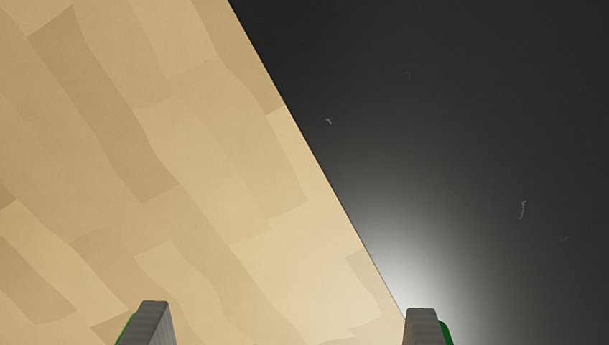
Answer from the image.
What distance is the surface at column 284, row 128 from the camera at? 5.8 inches
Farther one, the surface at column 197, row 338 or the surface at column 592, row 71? The surface at column 197, row 338
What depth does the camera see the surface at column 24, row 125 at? 5.7 inches
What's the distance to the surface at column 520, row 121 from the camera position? 5.8 inches
